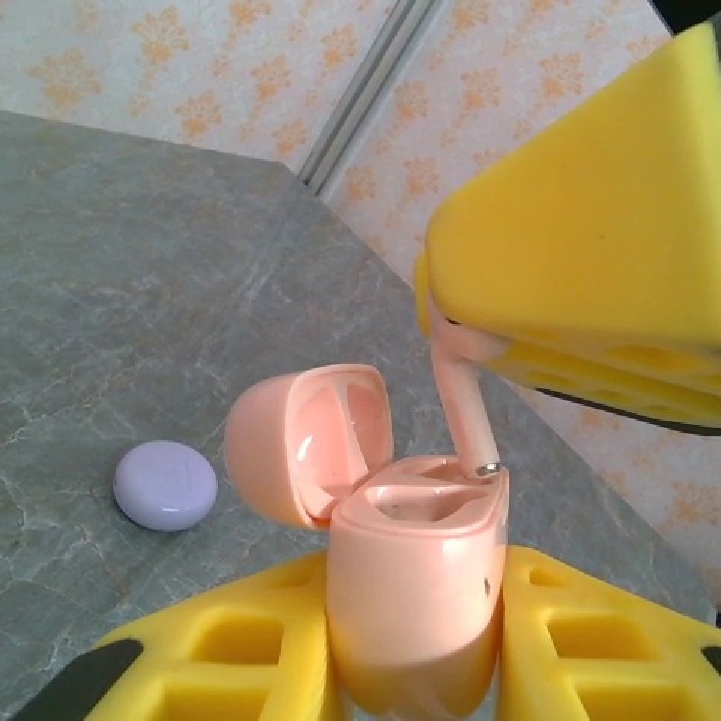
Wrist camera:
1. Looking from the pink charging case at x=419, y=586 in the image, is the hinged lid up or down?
Up.
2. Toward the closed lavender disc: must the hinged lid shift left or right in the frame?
Left.
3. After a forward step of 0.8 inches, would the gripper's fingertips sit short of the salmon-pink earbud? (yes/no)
No.
